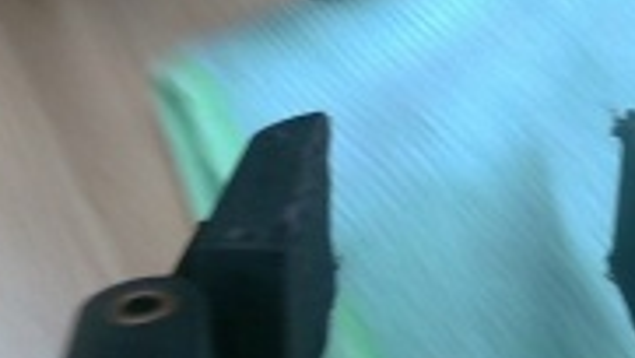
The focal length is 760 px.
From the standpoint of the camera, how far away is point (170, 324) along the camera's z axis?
0.068 metres

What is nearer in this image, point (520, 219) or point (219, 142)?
point (520, 219)

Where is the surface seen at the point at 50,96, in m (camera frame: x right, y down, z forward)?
(-0.065, -0.021, 0.195)

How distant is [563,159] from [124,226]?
0.097m

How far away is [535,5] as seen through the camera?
0.571 feet

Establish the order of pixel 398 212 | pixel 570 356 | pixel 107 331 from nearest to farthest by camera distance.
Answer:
pixel 107 331 → pixel 570 356 → pixel 398 212

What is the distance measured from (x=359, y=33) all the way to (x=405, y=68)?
1.6 centimetres

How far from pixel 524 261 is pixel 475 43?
0.053 m

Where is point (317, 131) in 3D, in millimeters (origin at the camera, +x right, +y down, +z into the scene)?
(0, -6, 99)

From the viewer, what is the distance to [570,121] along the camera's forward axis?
16.0 centimetres

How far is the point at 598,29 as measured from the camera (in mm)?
168

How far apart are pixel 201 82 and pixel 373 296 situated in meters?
0.069

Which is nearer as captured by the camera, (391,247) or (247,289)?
(247,289)

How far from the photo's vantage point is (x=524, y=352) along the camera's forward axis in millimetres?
143

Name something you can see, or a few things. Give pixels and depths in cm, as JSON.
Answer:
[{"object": "cloth", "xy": [580, 114], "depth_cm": 16.0}]

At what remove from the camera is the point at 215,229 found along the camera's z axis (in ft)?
0.251

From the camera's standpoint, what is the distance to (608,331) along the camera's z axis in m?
0.141

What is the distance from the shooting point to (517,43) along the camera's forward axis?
17.1 cm
